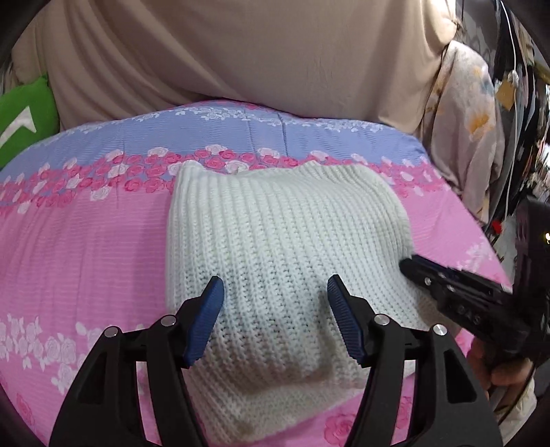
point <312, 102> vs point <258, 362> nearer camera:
point <258, 362>
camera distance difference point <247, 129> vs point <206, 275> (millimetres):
259
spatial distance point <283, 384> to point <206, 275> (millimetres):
82
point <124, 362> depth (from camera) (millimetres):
50
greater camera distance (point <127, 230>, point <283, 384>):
point <127, 230>
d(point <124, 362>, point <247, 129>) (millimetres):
408
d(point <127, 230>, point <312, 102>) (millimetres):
510
